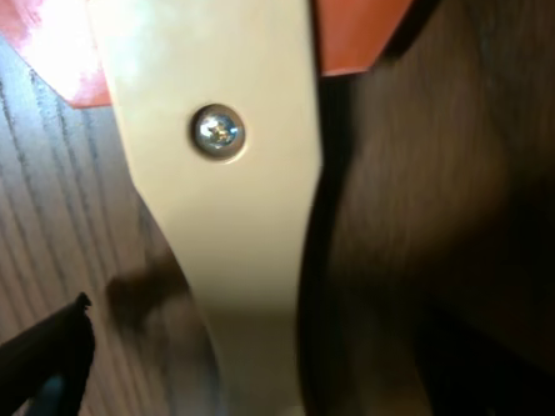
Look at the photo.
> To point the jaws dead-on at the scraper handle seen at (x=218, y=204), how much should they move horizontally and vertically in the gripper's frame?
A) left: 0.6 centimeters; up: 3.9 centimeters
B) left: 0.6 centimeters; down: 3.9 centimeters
A
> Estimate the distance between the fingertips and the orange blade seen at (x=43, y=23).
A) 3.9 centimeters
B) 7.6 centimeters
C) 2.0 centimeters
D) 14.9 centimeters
B
